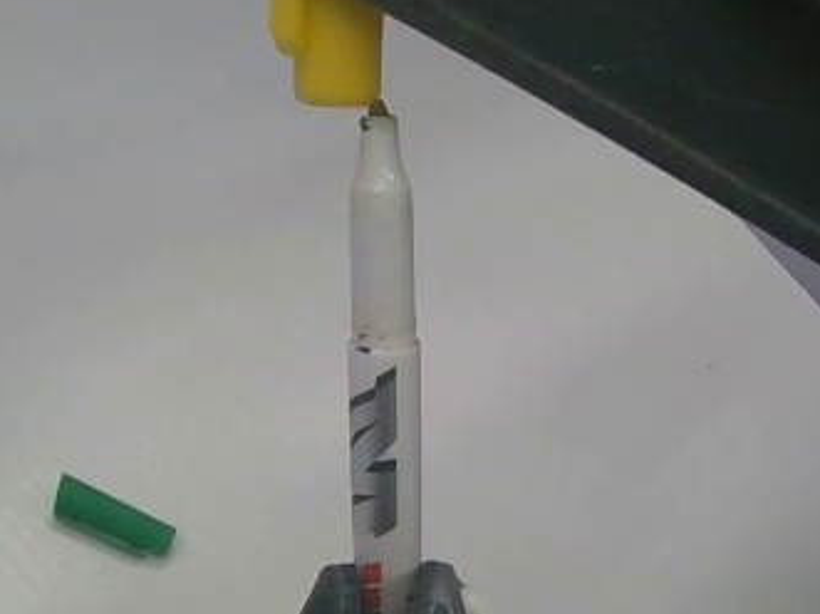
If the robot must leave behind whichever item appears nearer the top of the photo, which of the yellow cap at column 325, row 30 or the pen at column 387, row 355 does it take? The pen.
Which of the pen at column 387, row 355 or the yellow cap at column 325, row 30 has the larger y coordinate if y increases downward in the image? The pen.
